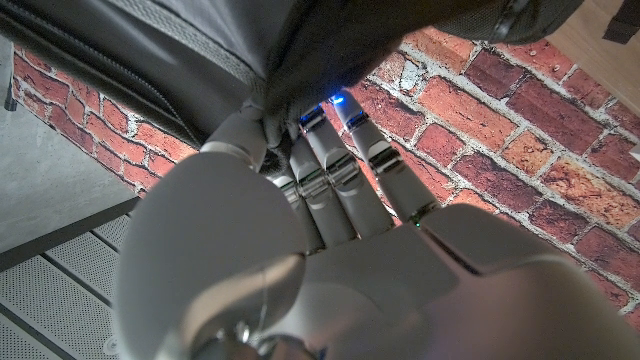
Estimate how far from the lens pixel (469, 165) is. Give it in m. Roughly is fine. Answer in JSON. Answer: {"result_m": 0.47}
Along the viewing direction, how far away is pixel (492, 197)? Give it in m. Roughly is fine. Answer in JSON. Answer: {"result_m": 0.48}
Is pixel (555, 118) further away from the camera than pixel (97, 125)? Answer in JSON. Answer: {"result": false}
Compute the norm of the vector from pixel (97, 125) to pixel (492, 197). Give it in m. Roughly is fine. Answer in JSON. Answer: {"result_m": 1.00}
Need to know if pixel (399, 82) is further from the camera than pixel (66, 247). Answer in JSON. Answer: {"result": false}
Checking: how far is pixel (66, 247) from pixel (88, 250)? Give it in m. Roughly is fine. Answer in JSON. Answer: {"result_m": 0.08}
